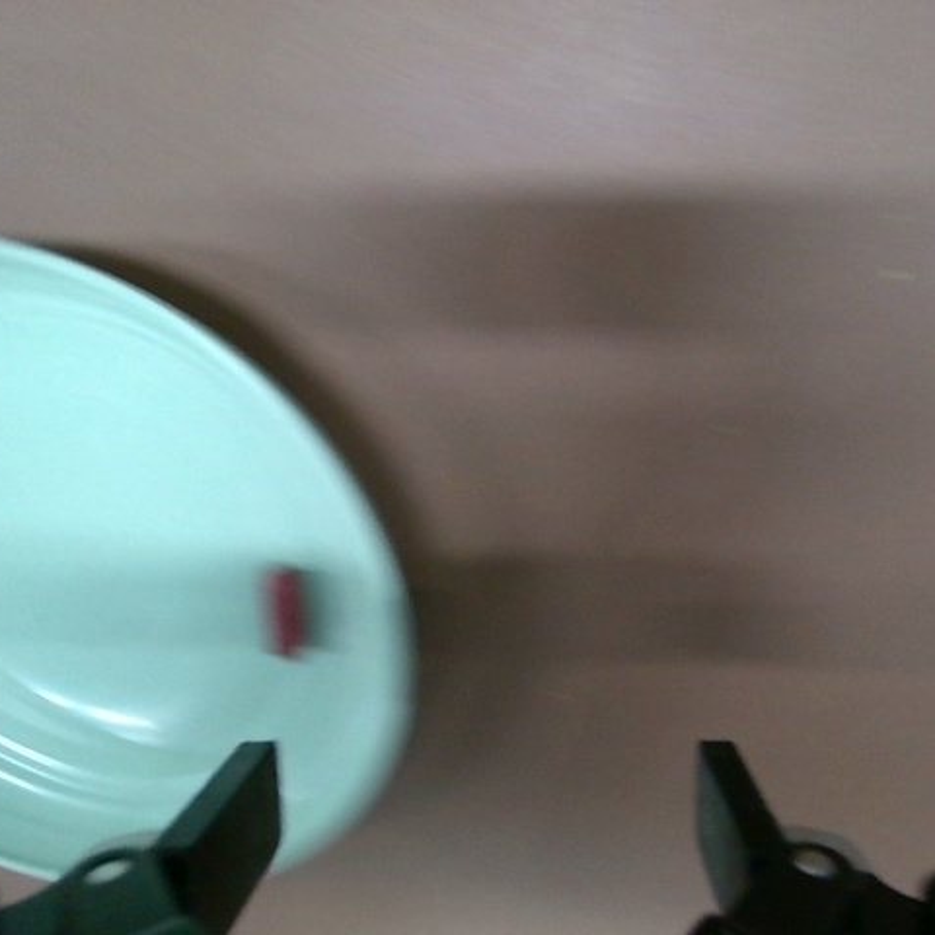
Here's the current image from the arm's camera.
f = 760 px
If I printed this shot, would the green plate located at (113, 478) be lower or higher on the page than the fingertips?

Higher

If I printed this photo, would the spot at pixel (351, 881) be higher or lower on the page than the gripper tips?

Lower

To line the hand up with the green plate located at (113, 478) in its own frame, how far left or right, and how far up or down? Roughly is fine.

Left: 103 millimetres, up: 58 millimetres

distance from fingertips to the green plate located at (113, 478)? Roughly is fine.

Roughly 125 millimetres

